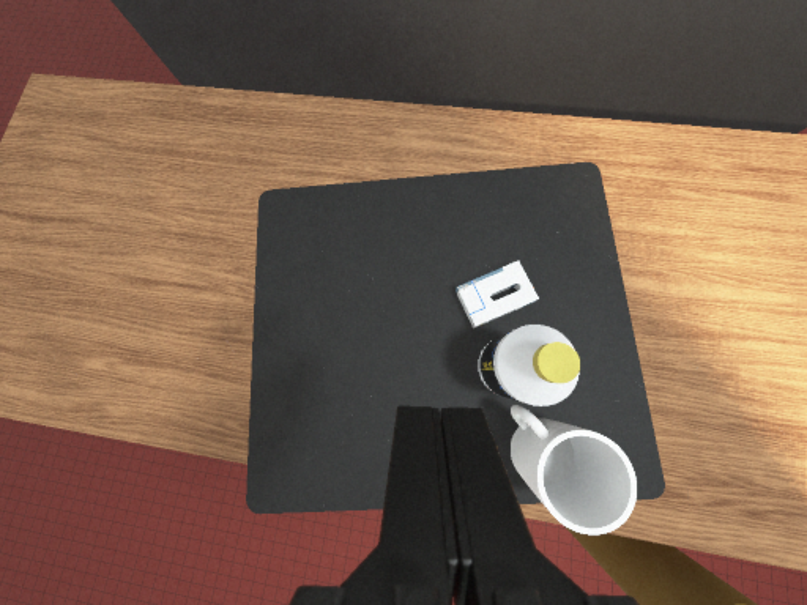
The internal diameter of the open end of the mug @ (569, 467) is 69 mm.
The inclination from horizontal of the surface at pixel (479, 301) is 0°.
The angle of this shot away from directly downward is 13°.
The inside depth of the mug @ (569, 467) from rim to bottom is 98 mm.
